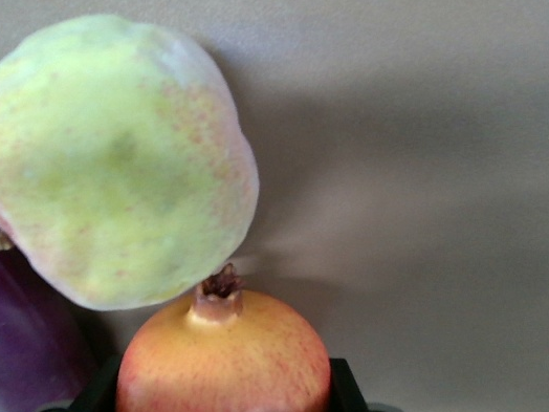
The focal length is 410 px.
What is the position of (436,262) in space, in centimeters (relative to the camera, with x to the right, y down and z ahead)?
(6.2, 2.2, 15.6)

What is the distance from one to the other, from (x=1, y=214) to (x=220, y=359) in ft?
0.221

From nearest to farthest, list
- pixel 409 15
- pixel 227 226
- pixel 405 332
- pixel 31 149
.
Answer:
pixel 31 149 < pixel 227 226 < pixel 409 15 < pixel 405 332

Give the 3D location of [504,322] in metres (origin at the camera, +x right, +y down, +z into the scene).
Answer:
(0.091, 0.046, 0.161)

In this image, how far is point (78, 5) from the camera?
0.455 feet

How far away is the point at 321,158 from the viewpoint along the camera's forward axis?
14.8 centimetres

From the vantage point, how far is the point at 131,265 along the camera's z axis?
0.095 metres

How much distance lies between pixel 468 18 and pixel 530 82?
2.9 cm

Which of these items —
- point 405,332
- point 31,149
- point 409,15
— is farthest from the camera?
point 405,332

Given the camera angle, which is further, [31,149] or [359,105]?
[359,105]

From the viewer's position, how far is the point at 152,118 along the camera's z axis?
9.0 centimetres

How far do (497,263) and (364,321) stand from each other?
0.055 metres

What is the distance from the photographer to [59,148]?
8.5 centimetres

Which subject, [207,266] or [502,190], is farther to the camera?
[502,190]

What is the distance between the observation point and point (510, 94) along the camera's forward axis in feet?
0.454

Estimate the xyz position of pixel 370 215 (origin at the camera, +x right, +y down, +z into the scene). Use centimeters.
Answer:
(3.6, 0.4, 15.2)

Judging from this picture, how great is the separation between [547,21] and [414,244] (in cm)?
8.2

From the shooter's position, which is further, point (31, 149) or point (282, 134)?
point (282, 134)

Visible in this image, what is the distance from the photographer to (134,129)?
3.48 inches

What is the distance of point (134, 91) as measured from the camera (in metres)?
0.088

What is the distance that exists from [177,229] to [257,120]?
0.207ft

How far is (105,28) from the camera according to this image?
9.4 cm

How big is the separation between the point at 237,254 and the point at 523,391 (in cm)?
13.2
